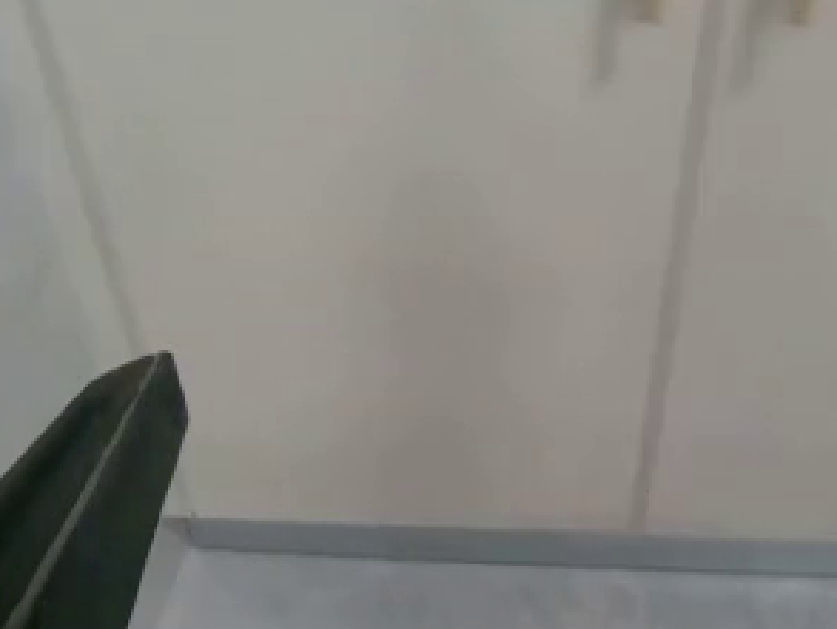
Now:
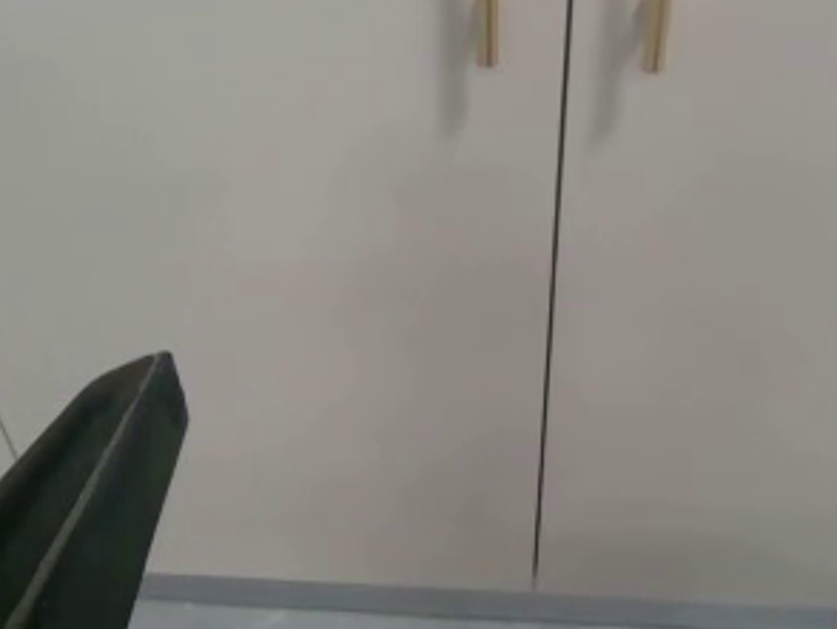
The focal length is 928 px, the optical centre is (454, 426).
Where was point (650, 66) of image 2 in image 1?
[795, 20]
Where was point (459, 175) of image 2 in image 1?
[608, 124]
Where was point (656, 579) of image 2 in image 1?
[753, 521]
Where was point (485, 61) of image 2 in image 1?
[644, 17]
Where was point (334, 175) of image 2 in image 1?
[492, 125]
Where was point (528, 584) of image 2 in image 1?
[632, 524]
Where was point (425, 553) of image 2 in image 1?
[536, 497]
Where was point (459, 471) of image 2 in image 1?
[577, 413]
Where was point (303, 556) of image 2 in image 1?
[419, 501]
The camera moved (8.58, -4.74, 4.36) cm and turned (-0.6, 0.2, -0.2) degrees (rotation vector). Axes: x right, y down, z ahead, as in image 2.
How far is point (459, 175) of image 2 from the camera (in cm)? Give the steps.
Same point in image 1: (608, 124)
Lens distortion: small
With the camera's turn undone = (608, 124) rotated by (0.6, -0.2, 0.2) degrees = (606, 114)
Disparity in x = 606 - 459 = 147 px
Pixels from centre = 606 - 454 = 152 px
Depth = (focal length · move right - pixels from centre · move ahead) / disparity = (928 · 8.58 - 152 · 4.36) / 147 = (7962.24 - 662.72) / 147 = 7299.52 / 147 = 49.7 cm
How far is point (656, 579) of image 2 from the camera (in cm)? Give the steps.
Same point in image 1: (753, 521)
Lens distortion: small
With the camera's turn undone = (753, 521) rotated by (0.6, -0.2, 0.2) degrees = (749, 512)
Disparity in x = 749 - 656 = 93 px
Pixels from centre = 749 - 454 = 295 px
Depth = (focal length · move right - pixels from centre · move ahead) / disparity = (928 · 8.58 - 295 · 4.36) / 93 = (7962.24 - 1286.2) / 93 = 6676.04 / 93 = 71.8 cm
